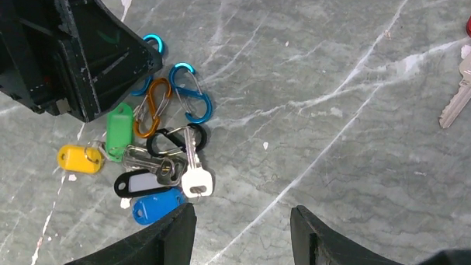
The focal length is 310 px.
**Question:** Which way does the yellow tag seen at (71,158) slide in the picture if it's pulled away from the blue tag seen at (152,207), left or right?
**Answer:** Left.

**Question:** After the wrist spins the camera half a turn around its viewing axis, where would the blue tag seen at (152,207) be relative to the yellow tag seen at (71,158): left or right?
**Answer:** Left.

